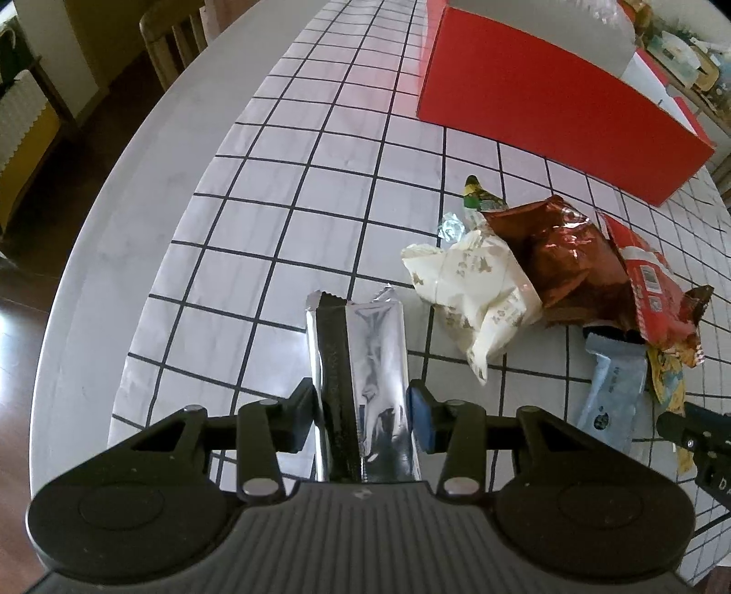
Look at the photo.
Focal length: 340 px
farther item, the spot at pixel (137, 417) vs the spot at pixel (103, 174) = spot at pixel (103, 174)
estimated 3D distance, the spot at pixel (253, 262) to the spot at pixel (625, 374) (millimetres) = 237
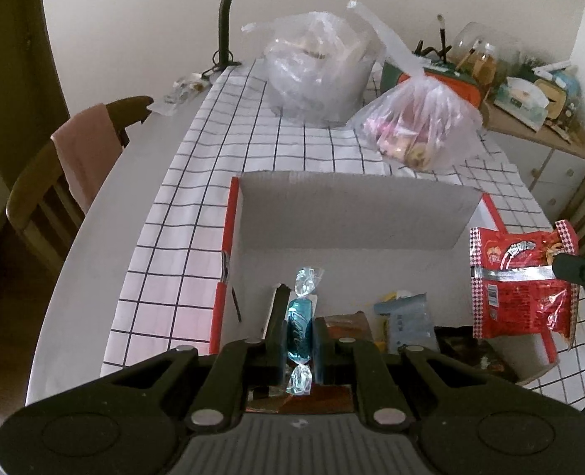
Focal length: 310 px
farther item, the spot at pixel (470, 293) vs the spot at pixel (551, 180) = spot at pixel (551, 180)
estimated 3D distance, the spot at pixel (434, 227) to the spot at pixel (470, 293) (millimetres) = 96
